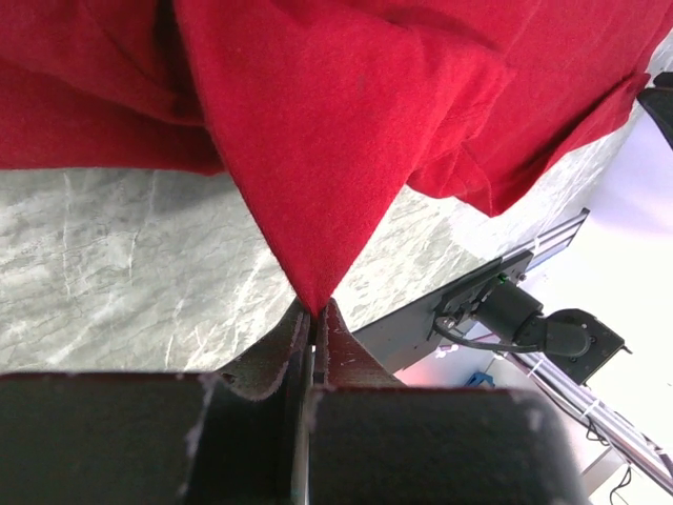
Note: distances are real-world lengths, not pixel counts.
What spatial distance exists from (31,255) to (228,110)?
8.6cm

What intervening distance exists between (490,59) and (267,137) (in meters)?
0.13

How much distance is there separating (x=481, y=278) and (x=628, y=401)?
0.592 feet

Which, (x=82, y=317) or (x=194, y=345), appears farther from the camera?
(x=194, y=345)

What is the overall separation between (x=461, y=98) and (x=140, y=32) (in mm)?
149

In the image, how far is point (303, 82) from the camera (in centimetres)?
14.1

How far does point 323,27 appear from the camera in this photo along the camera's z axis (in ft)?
0.45

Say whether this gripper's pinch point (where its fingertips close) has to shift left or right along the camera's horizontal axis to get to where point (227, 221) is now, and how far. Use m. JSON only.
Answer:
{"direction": "left", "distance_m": 0.044}

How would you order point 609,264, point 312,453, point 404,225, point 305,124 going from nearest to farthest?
point 312,453 < point 305,124 < point 404,225 < point 609,264

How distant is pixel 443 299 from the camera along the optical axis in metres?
0.43

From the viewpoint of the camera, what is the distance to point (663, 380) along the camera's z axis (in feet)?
1.26

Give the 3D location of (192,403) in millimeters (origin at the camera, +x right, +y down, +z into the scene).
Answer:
(-11, 12, 33)

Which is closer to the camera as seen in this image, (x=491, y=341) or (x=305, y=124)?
(x=305, y=124)

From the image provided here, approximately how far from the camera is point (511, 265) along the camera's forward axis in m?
0.51

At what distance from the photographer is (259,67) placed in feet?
0.43

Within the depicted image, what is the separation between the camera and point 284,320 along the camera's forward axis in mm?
116

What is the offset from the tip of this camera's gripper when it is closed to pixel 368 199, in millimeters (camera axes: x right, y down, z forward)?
(19, -39, 9)

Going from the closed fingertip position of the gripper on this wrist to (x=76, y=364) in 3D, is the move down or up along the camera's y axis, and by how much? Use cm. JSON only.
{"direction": "down", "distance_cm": 3.1}

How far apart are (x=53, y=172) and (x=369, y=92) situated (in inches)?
4.42

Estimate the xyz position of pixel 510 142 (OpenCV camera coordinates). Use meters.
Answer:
(0.138, -0.089, 0.322)

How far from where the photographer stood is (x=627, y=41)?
0.36m

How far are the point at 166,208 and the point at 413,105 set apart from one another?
0.11 meters

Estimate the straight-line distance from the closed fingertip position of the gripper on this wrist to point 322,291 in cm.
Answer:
1.4

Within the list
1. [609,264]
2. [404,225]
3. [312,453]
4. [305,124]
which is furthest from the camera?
[609,264]

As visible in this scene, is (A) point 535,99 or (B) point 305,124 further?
(A) point 535,99

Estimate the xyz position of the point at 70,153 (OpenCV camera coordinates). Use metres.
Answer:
(-0.078, -0.030, 0.121)

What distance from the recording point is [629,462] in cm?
68.6
